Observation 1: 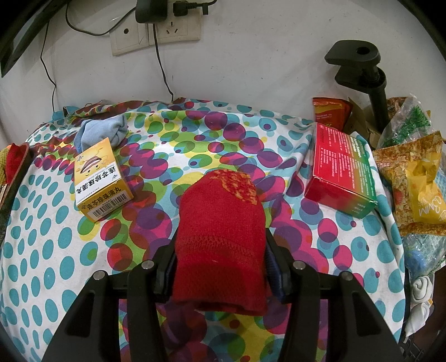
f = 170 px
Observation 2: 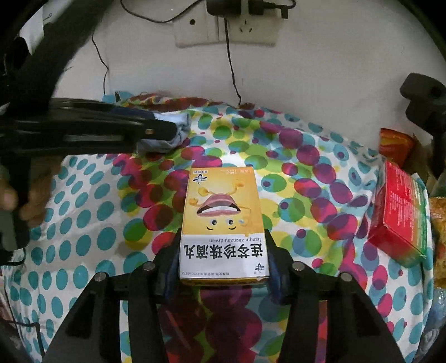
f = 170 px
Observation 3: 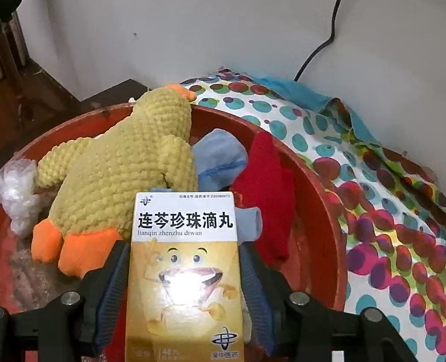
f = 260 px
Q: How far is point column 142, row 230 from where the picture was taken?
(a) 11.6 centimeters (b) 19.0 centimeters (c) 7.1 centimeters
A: a
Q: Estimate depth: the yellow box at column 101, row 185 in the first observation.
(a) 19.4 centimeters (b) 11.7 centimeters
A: b
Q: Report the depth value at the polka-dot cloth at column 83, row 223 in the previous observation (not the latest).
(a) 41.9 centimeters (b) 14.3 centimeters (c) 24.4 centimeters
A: b
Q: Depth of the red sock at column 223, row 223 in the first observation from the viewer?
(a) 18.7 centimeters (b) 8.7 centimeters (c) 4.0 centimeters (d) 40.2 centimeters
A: b
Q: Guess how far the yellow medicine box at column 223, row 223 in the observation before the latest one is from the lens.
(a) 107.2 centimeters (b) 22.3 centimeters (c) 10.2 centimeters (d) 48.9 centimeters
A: c
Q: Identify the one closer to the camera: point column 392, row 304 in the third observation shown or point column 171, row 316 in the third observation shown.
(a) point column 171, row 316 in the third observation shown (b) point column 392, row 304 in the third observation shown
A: a
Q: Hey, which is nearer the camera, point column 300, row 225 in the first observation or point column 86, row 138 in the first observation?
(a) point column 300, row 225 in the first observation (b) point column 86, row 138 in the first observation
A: a
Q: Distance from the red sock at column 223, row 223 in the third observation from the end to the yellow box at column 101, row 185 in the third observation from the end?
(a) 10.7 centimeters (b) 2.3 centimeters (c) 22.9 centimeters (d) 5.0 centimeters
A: a
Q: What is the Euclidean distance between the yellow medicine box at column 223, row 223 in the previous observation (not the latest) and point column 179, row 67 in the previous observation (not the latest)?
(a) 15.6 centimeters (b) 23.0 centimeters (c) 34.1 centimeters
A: c
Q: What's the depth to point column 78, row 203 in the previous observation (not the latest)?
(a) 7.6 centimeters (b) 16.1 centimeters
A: b
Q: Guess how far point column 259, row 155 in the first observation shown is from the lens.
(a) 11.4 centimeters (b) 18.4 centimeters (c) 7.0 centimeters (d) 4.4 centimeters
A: b
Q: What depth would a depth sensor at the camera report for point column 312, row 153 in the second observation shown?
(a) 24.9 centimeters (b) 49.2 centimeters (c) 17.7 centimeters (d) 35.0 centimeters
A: c
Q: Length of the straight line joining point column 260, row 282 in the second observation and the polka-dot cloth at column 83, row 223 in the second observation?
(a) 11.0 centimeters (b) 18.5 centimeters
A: b
